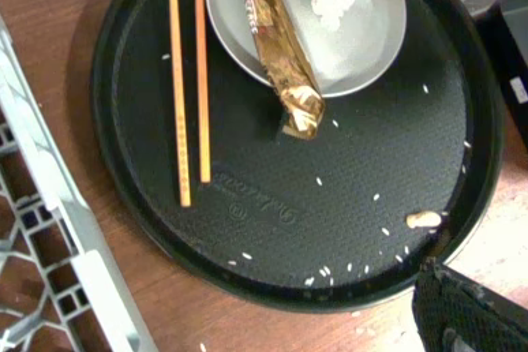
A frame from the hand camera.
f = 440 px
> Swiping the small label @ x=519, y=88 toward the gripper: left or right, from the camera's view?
Left
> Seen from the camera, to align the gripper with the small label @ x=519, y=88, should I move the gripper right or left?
Right
